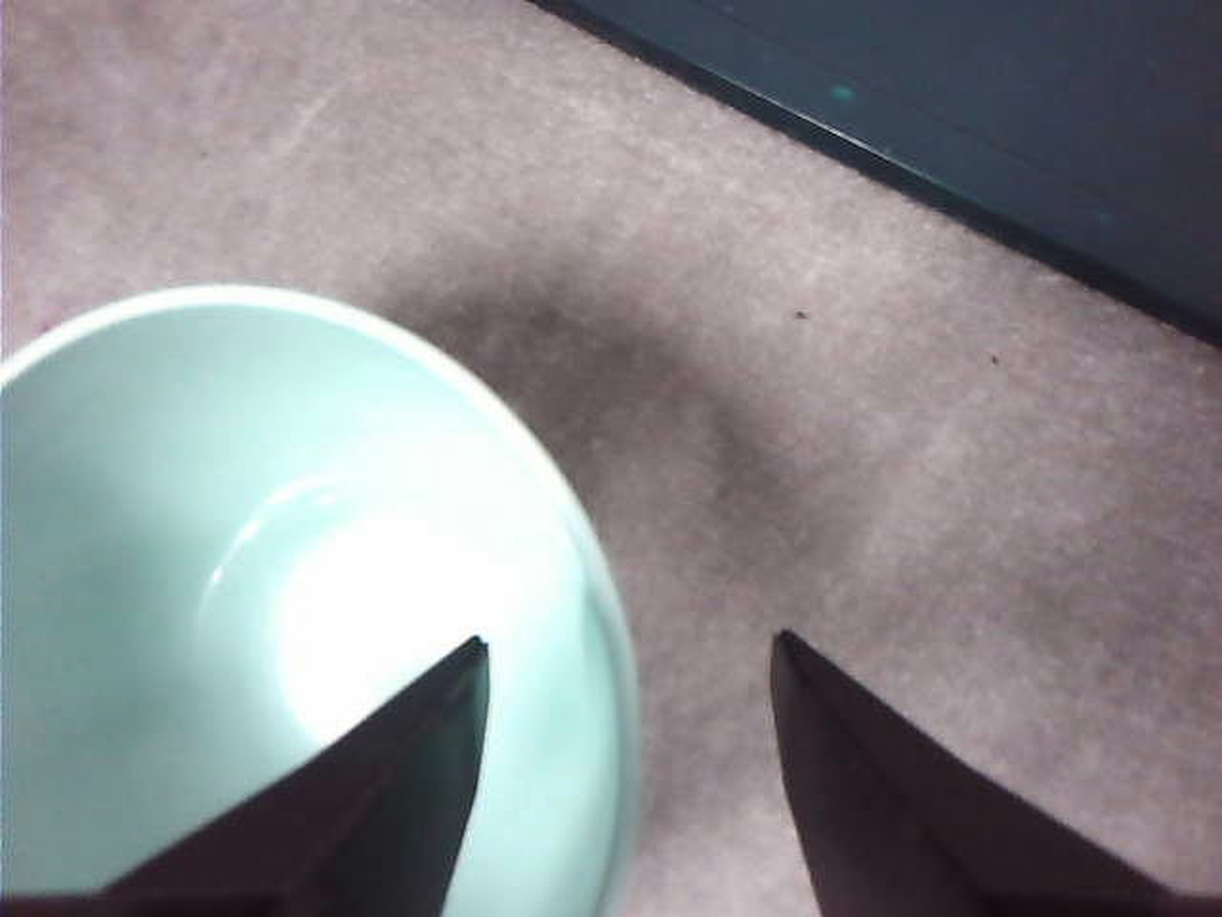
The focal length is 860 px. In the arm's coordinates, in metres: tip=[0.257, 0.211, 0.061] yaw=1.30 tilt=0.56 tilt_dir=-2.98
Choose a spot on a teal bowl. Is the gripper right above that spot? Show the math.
Teal bowl: pixel (273, 505)
Going straight down, the gripper lands at: (633, 662)
Gap right in the image ~ -0.074 m
Gap up in the image ~ 0.024 m
Image right, in the arm's axes = (cos(yaw), sin(yaw)) = (cos(1.30), sin(1.30)) = (0.267, 0.964)
Image up, in the arm's axes = (-sin(yaw), cos(yaw)) = (-0.964, 0.267)
Move = gap right * image right + gap up * image up = -0.074 * (0.267, 0.964) + 0.024 * (-0.964, 0.267) = (-0.043, -0.065) m
Target = tip + move = (0.257, 0.211) + (-0.043, -0.065) = (0.214, 0.146) m
Distance to move = sqrt((-0.043)**2 + (-0.065)**2) = 0.078 m
Lined up (within 0.02 m)? 0.078 >= 0.02, so no
